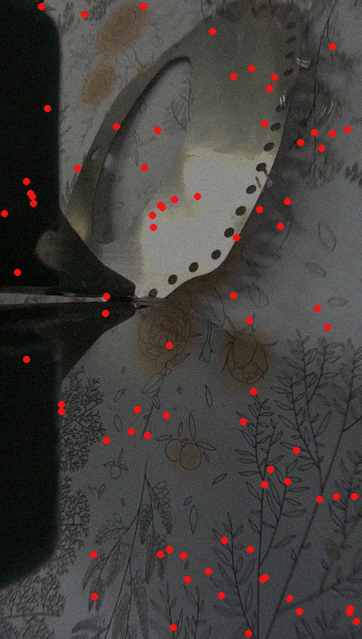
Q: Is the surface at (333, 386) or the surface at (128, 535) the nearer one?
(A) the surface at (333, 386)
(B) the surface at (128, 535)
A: (A) the surface at (333, 386)
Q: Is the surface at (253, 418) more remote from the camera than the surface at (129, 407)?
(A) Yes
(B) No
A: (B) No
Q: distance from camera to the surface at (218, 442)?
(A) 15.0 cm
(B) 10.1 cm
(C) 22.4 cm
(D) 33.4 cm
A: (A) 15.0 cm
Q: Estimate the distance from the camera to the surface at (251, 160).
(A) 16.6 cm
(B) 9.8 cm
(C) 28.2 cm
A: (A) 16.6 cm
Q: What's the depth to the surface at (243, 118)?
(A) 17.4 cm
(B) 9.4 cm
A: (A) 17.4 cm
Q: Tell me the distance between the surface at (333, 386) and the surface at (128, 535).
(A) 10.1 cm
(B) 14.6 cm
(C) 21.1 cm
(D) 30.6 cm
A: (A) 10.1 cm
